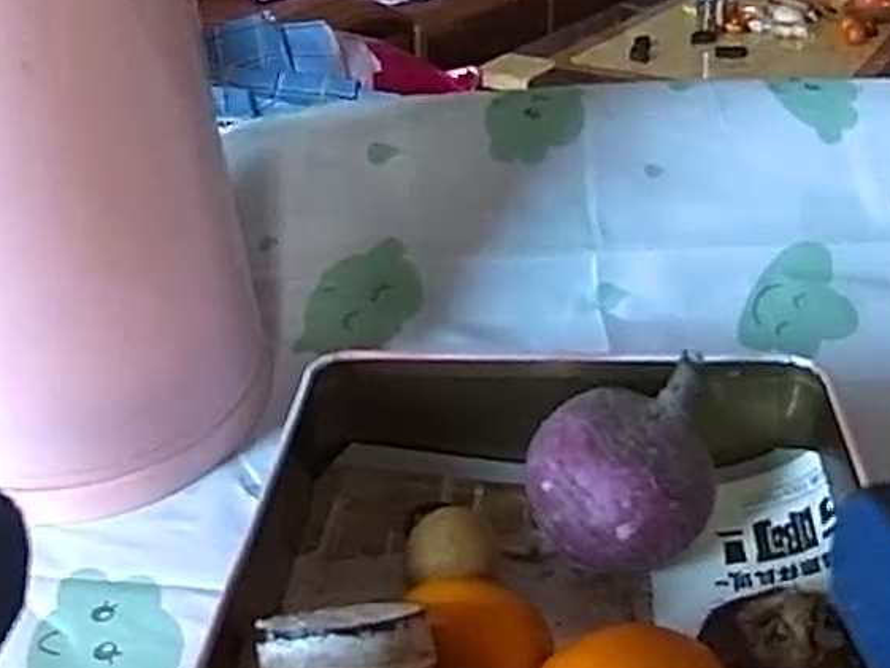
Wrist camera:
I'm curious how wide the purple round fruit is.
1.9 in.
